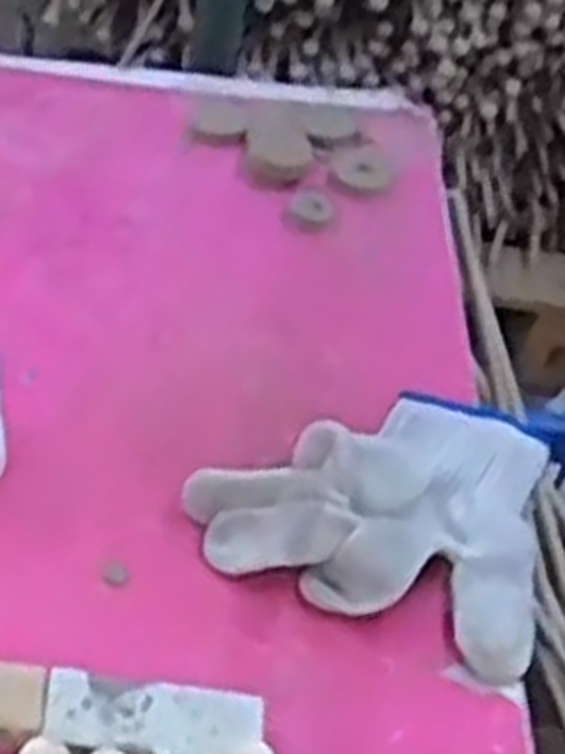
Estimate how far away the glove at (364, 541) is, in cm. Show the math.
Opposite edges: (181, 490), (533, 637)
Physical size ~ 16.6 cm
Size in the image = sqrt((533 - 181)**2 + (637 - 490)**2) = 381 px
Focal length ~ 1330 px
Distance from the camera = focal length * physical size / size in the image = 1330 * 16.6 / 381 = 57.9 cm
